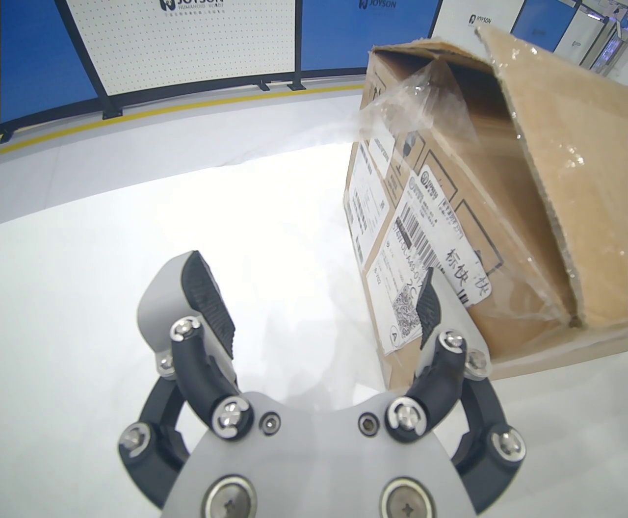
How far are point x=181, y=144 and the barcode at x=416, y=235 from each other? Answer in mm. 1783 mm
Determine whether point x=133, y=151 or the white shipping label at x=423, y=255 is closer to the camera. The white shipping label at x=423, y=255
Find which of point x=285, y=82 and point x=75, y=131 lies farther from the camera. Point x=285, y=82
what is distance of the square code at x=406, y=304 to the camera
Answer in mm. 150 mm
